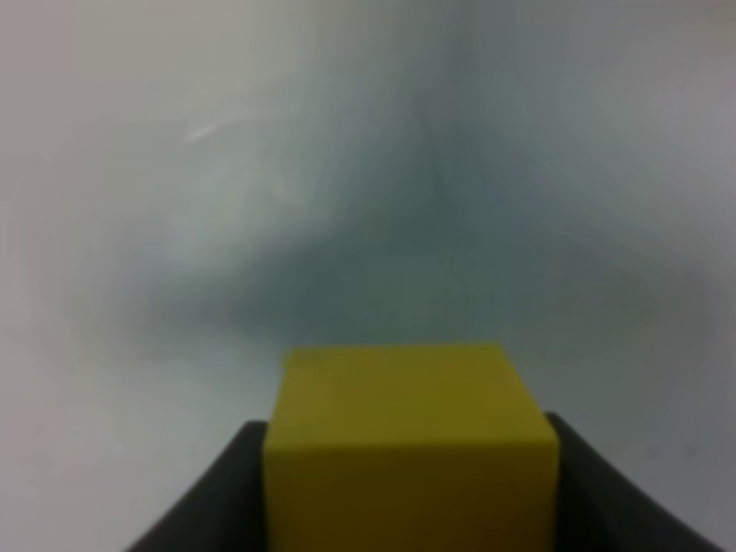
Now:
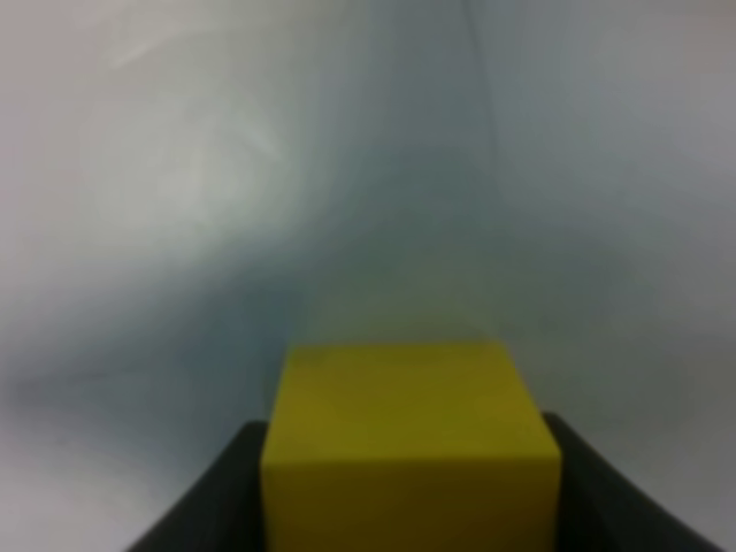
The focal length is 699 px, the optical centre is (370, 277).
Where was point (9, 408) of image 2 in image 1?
[99, 377]
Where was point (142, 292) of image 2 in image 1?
[198, 297]
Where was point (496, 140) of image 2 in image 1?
[444, 200]
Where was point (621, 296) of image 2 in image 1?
[533, 311]
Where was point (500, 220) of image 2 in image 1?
[447, 254]
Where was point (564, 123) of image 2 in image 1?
[490, 190]
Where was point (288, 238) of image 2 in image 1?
[300, 262]
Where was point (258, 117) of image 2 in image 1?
[283, 180]
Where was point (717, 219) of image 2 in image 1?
[598, 259]
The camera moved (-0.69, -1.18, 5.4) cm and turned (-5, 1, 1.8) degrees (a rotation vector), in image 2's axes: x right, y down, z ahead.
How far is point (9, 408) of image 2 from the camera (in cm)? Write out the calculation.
In image 1: (99, 377)
Lens distortion: small
Corrected for the turn = (99, 377) rotated by (5, -1, -1.8) degrees = (90, 324)
Parallax in y = 324 - 408 = -84 px
Pixels from centre = 324 - 277 = 47 px
Depth = (focal length * move down - pixels from centre * move ahead) / parallax = (699 * (-1.18) - 47 * 5.4) / (-84) = (-824.82 - 253.8) / (-84) = -1078.62 / (-84) = 12.8 cm
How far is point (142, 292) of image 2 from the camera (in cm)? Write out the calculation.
In image 1: (198, 297)
Lens distortion: small
Corrected for the turn = (198, 297) rotated by (5, -1, -1.8) degrees = (185, 242)
Parallax in y = 242 - 292 = -50 px
Pixels from centre = 242 - 277 = -35 px
Depth = (focal length * move down - pixels from centre * move ahead) / parallax = (699 * (-1.18) - (-35) * 5.4) / (-50) = (-824.82 - (-189)) / (-50) = -635.82 / (-50) = 12.7 cm
